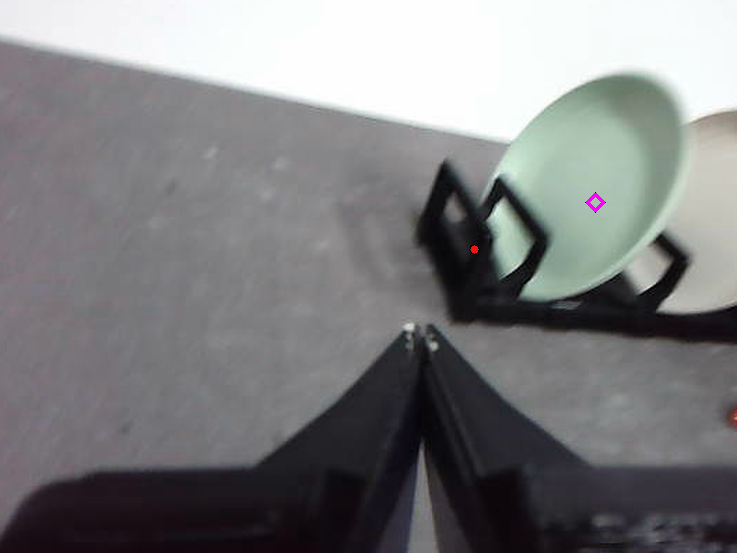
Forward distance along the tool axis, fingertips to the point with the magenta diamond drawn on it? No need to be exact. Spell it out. Thirty-seven centimetres
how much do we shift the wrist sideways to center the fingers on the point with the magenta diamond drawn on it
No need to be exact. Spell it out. Right by fourteen centimetres
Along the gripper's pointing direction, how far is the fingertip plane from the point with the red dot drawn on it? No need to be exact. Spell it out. Thirty-one centimetres
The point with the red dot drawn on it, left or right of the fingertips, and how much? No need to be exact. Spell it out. Right by four centimetres
